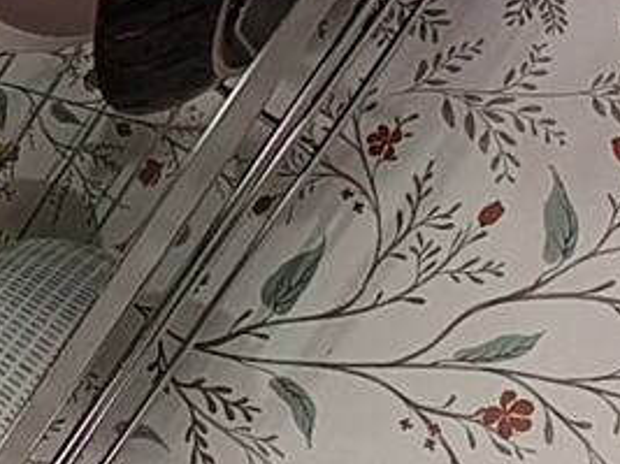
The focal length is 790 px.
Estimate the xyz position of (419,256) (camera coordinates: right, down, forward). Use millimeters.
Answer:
(37, 9, 272)

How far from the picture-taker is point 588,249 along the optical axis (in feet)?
0.83

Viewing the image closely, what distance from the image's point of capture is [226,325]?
11.45 inches

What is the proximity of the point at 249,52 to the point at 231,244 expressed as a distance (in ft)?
0.32

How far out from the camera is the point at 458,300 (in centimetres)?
26.5

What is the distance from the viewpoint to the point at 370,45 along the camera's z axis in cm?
29.4

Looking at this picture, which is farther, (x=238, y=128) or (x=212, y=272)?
(x=212, y=272)

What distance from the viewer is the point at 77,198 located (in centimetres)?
32.5

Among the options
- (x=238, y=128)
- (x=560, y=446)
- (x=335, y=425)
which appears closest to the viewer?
(x=238, y=128)

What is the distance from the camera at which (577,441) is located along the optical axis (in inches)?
9.53

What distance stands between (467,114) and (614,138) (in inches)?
2.08

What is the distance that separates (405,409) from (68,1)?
176 mm

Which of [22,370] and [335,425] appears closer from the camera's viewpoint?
[22,370]

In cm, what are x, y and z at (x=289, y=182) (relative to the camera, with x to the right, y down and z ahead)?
(-0.8, -1.8, 29.3)

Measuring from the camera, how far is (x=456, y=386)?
259mm

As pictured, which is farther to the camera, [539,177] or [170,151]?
[170,151]

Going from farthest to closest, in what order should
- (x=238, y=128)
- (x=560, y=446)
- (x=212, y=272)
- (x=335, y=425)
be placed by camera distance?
(x=212, y=272) → (x=335, y=425) → (x=560, y=446) → (x=238, y=128)

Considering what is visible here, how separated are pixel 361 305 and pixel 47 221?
14.3 cm

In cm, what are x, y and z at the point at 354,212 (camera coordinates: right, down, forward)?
(1.6, -0.7, 28.3)

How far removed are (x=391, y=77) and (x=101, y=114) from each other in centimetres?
12.7

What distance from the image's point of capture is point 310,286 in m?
0.28

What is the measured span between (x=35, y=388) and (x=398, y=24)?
0.19 m

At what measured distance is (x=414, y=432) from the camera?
0.26m
